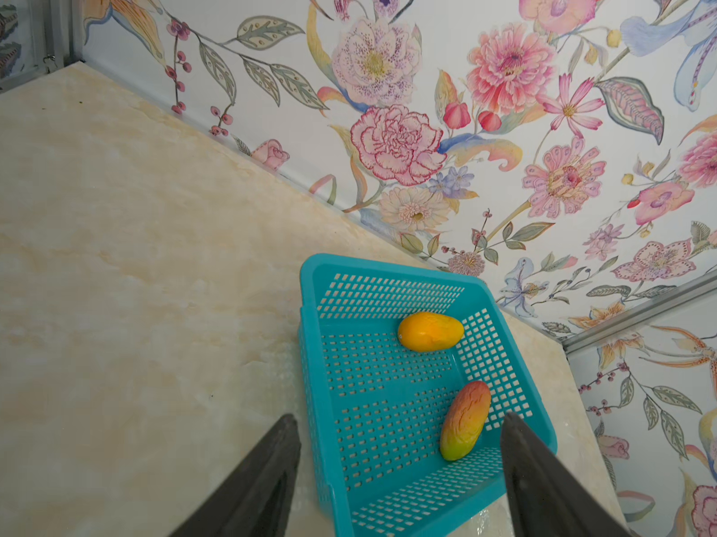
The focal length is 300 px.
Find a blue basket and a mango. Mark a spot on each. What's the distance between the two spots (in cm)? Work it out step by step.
Blue basket: at (380, 390), depth: about 40.7 cm
Mango: at (469, 409), depth: about 42.3 cm
Offset across the image: about 12.8 cm
Depth offset = 42.3 - 40.7 = 1.6 cm
Straight-line distance = sqrt(offset across the image^2 + depth offset^2) = sqrt(12.8^2 + 1.6^2) = 12.9 cm
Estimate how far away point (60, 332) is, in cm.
25.1
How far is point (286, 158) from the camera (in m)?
0.52
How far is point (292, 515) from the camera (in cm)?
28.3
